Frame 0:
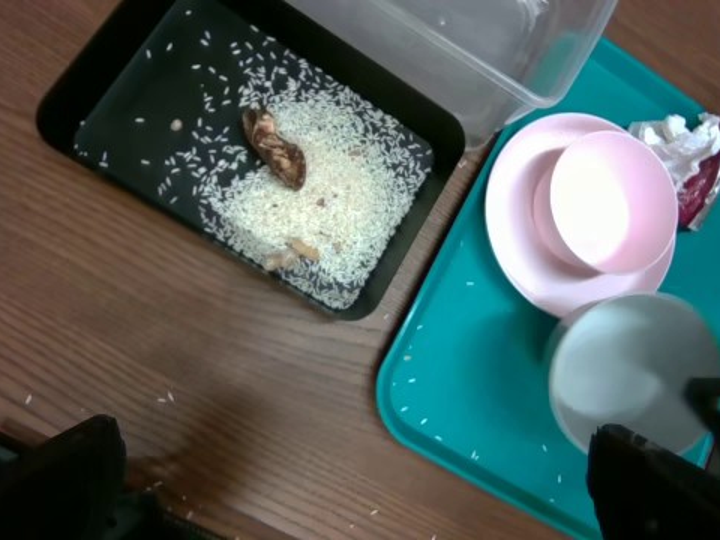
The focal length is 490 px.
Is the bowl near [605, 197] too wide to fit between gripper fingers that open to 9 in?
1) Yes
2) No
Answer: 2)
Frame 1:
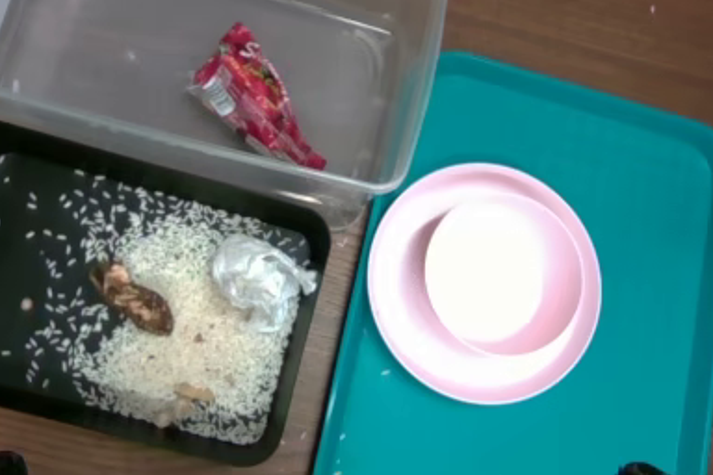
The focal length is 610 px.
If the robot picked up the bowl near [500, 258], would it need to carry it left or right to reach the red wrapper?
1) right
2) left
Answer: 2)
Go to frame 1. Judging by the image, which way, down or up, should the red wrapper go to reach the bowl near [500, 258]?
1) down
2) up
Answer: 1)
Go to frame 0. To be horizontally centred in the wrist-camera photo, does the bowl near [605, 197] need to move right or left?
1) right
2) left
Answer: 2)
